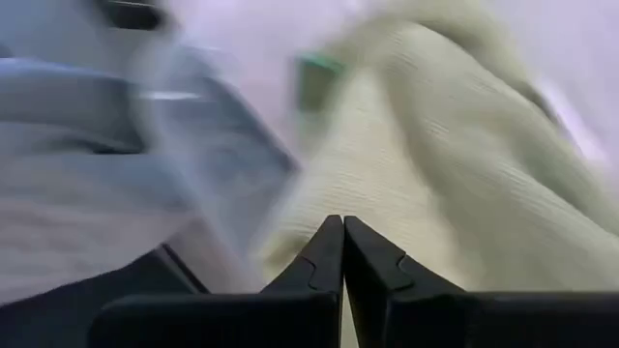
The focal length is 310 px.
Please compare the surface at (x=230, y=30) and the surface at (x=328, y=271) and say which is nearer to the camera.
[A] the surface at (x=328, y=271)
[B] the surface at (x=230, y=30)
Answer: [A] the surface at (x=328, y=271)
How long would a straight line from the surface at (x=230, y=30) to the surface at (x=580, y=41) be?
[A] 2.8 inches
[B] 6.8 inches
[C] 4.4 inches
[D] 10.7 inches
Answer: [D] 10.7 inches
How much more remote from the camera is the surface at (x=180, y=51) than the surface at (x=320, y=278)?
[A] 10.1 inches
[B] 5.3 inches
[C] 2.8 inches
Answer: [A] 10.1 inches
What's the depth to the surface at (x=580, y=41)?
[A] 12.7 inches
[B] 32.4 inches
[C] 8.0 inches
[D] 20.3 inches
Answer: [C] 8.0 inches
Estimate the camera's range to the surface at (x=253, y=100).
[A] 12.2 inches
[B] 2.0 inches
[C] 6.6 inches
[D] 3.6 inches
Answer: [A] 12.2 inches
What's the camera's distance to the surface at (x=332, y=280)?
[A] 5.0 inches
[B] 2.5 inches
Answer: [B] 2.5 inches
